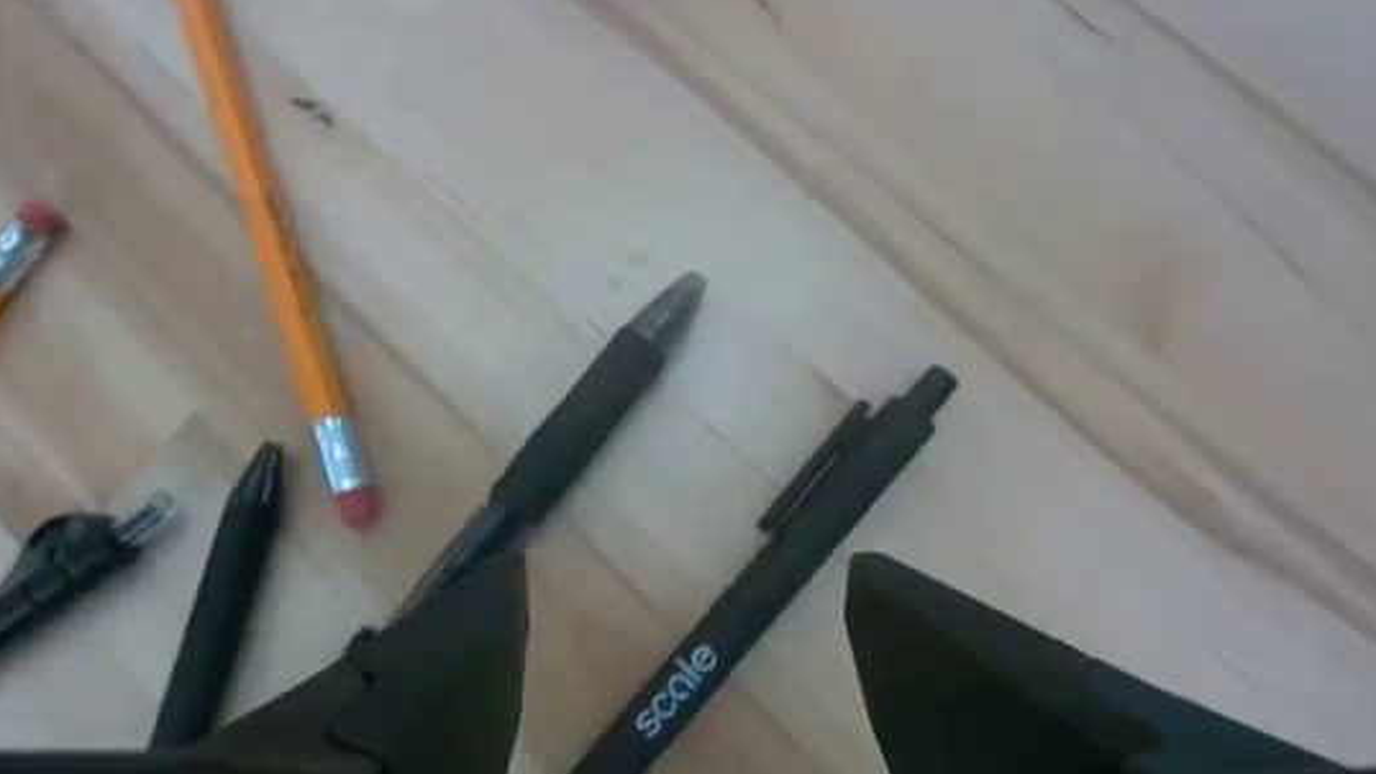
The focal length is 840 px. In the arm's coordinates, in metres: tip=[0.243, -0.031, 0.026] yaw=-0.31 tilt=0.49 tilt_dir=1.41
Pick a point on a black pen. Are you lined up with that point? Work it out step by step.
Black pen: pixel (739, 624)
Spot straight below the gripper: (688, 572)
Gap right in the image ≈ 0.008 m
Gap up in the image ≈ -0.009 m
Image right, in the arm's axes = (cos(yaw), sin(yaw)) = (cos(-0.31), sin(-0.31)) = (0.952, -0.305)
Image up, in the arm's axes = (-sin(yaw), cos(yaw)) = (0.305, 0.952)
Move = gap right · image right + gap up · image up = 0.008 · (0.952, -0.305) + (-0.009) · (0.305, 0.952) = (0.005, -0.011) m
New position = tip + move = (0.243, -0.031) + (0.005, -0.011) = (0.248, -0.042) m
Distance to move = √(0.005² + (-0.011)²) = 0.012 m
Lined up (within 0.02 m)? 0.012 < 0.02, so yes
